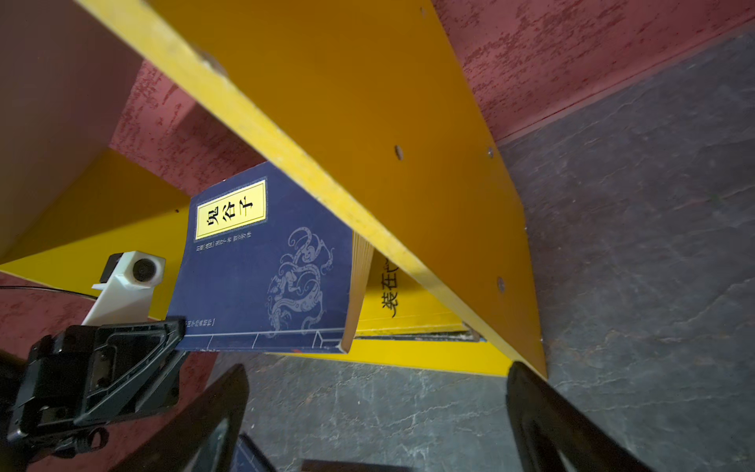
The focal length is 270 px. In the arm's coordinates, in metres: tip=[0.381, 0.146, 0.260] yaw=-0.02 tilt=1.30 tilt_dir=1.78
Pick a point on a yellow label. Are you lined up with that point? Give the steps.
Yellow label: at (234, 210)
Spot straight below the gripper: (542, 447)
Offset right in the picture ≈ -0.120 m
Offset up in the picture ≈ 0.136 m
Picture right, in the arm's axes = (cos(yaw), sin(yaw)) = (cos(-0.02), sin(-0.02)) = (1.000, -0.020)
Picture up, in the arm's axes = (-sin(yaw), cos(yaw)) = (0.020, 1.000)
Move = offset right × picture right + offset up × picture up = -0.120 × (1.000, -0.020) + 0.136 × (0.020, 1.000) = (-0.117, 0.138) m
Goal = tip + move = (0.381, 0.146) + (-0.117, 0.138) = (0.264, 0.284) m
Length of the move = √((-0.117)² + 0.138²) = 0.181 m
Lined up (within 0.02 m)? 0.181 ≥ 0.02, so no
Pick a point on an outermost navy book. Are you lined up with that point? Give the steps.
Outermost navy book: at (268, 292)
Spot straight below the gripper: (542, 447)
Offset right in the picture ≈ -0.086 m
Offset up in the picture ≈ 0.065 m
Picture right, in the arm's axes = (cos(yaw), sin(yaw)) = (cos(-0.02), sin(-0.02)) = (1.000, -0.020)
Picture up, in the arm's axes = (-sin(yaw), cos(yaw)) = (0.020, 1.000)
Move = offset right × picture right + offset up × picture up = -0.086 × (1.000, -0.020) + 0.065 × (0.020, 1.000) = (-0.085, 0.067) m
Goal = tip + move = (0.381, 0.146) + (-0.085, 0.067) = (0.296, 0.213) m
Length of the move = √((-0.085)² + 0.067²) = 0.108 m
Lined up (within 0.02 m)? 0.108 ≥ 0.02, so no
